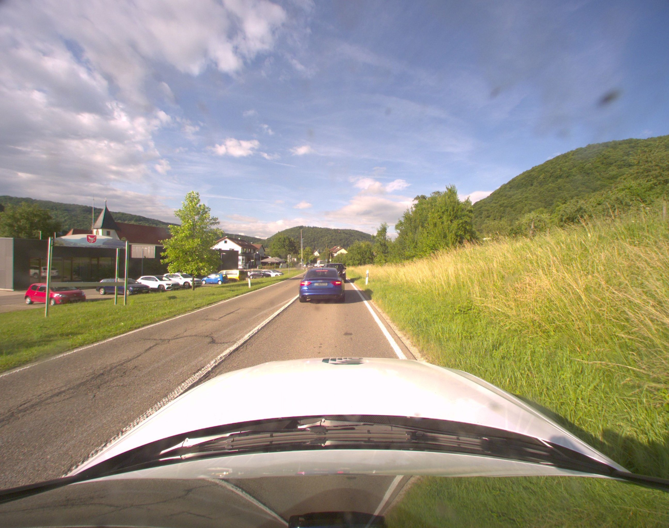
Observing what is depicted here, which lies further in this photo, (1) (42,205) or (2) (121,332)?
(1) (42,205)

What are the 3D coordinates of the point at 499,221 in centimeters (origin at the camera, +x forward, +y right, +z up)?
(5406, 3457, 870)

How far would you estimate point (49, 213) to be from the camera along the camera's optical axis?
56.5 metres

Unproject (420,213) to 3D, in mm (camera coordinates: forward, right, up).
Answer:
(26344, 8510, 5094)

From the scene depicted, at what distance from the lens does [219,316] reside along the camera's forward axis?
7.39 meters

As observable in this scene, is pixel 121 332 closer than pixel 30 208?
Yes

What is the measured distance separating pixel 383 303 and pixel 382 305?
33cm

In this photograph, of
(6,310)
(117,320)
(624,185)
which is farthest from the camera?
(624,185)

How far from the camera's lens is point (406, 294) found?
32.3 feet

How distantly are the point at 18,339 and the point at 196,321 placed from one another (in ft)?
14.1

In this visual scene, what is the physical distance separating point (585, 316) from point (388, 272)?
48.8ft

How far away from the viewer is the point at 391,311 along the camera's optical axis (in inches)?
291

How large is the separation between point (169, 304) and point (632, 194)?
171ft

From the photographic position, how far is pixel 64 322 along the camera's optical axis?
8312 millimetres

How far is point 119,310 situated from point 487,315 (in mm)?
13370

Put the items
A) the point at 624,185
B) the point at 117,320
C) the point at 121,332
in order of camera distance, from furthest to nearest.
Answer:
1. the point at 624,185
2. the point at 117,320
3. the point at 121,332

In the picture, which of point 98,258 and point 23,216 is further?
point 23,216

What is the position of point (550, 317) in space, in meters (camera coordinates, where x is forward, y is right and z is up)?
(4.19, 3.54, -0.91)

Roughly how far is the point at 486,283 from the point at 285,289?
10648mm

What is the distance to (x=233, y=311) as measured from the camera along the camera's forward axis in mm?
8145

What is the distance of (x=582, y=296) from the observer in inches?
174

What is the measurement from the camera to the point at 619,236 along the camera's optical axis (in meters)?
6.43

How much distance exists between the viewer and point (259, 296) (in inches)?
477
